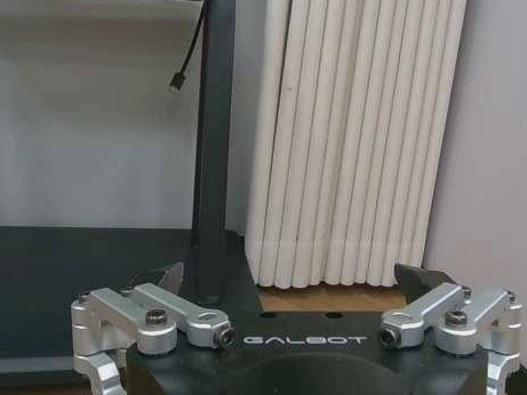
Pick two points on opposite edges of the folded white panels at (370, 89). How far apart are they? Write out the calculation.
Physical size: about 36.3 cm
Edge pixels: (264, 79), (449, 97)
Apparent size = sqrt((449 - 264)^2 + (97 - 79)^2) = 186 px
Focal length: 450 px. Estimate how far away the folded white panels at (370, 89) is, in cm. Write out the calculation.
Depth = focal length * physical size / apparent size = 450 * 36.3 / 186 = 87.8 cm
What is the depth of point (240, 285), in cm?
77.8
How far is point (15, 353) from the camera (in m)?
0.565
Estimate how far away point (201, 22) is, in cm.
80.6
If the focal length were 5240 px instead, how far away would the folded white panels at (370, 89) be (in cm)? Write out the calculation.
Depth = focal length * physical size / apparent size = 5240 * 36.3 / 186 = 1022.6 cm
